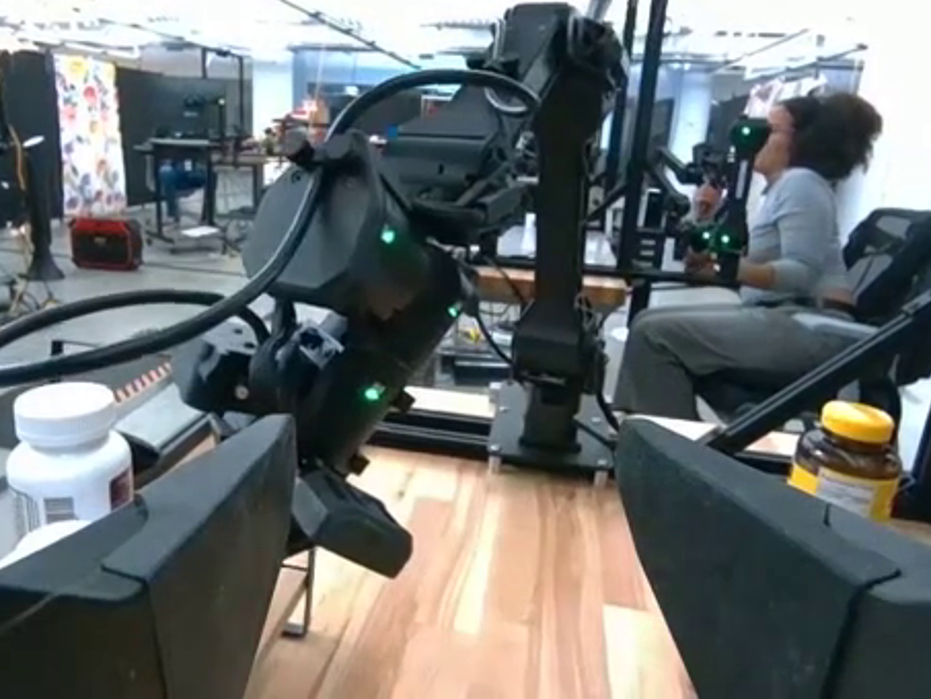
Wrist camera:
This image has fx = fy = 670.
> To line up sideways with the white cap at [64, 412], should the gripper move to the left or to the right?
left
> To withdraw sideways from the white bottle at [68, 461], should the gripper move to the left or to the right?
right
